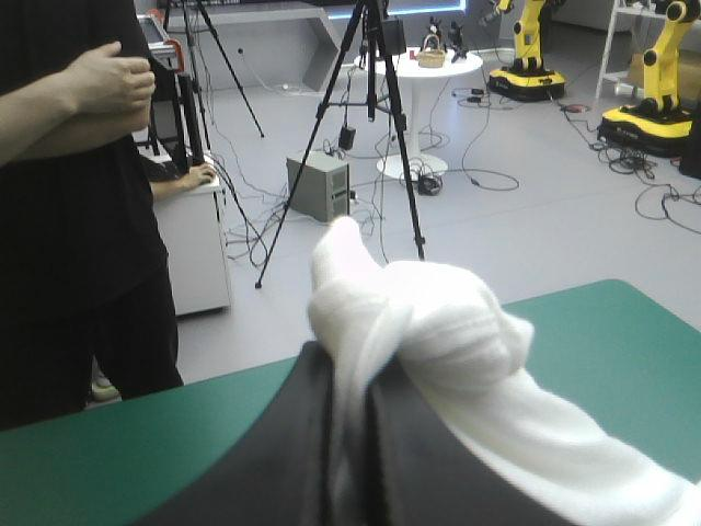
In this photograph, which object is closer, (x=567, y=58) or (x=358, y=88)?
(x=358, y=88)

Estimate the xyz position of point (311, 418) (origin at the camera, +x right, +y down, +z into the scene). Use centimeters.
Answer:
(-0.5, 2.8, 8.4)

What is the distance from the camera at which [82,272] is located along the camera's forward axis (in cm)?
94.0

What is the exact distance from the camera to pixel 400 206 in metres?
3.148

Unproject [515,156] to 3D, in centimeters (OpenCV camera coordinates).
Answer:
(118.2, -56.0, 382.0)

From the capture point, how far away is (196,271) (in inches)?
87.14

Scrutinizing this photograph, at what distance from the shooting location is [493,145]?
13.177 feet

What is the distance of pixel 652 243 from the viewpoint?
277.7 centimetres

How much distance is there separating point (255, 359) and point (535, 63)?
409.8 centimetres

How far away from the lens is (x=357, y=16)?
6.404 feet

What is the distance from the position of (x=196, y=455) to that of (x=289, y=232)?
7.394ft

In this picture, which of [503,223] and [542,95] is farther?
[542,95]

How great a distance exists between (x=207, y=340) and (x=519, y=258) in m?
1.525

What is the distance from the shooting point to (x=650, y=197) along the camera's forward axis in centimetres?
322.6

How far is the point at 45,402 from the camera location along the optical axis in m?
1.025

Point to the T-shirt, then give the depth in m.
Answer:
(438, 329), 0.113 m

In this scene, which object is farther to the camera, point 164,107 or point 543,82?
point 543,82
